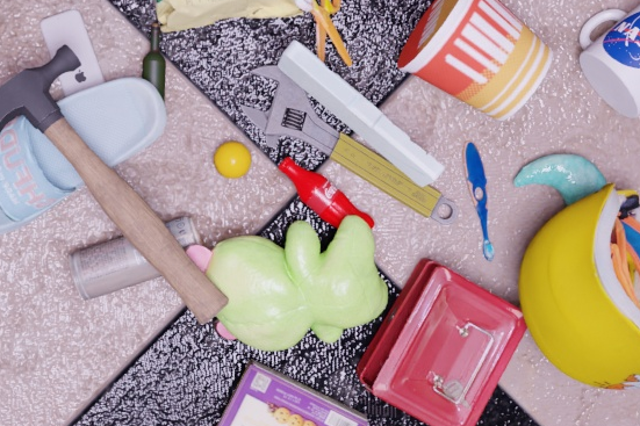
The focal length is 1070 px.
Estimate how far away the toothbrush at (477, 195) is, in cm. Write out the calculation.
Edges: (468, 142), (493, 258)
Real size parallel to the image plane ≈ 13.0 cm
Size in pixels = √((493 - 468)² + (258 - 142)²) = 119 px
Distance from the camera = focal length · real size / size in pixels = 1070 · 13.0 / 119 = 116.9 cm
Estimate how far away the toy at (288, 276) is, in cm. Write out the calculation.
Edges: (216, 326), (386, 284)
Real size parallel to the image plane ≈ 18.2 cm
Size in pixels = √((386 - 216)² + (326 - 284)²) = 175 px
Distance from the camera = focal length · real size / size in pixels = 1070 · 18.2 / 175 = 111.3 cm
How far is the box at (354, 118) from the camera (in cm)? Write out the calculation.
Edges: (283, 50), (435, 180)
Real size parallel to the image plane ≈ 20.5 cm
Size in pixels = √((435 - 283)² + (180 - 50)²) = 200 px
Distance from the camera = focal length · real size / size in pixels = 1070 · 20.5 / 200 = 109.7 cm
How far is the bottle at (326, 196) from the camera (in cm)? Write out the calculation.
Edges: (287, 156), (370, 226)
Real size parallel to the image plane ≈ 11.6 cm
Size in pixels = √((370 - 287)² + (226 - 156)²) = 109 px
Distance from the camera = focal length · real size / size in pixels = 1070 · 11.6 / 109 = 113.9 cm
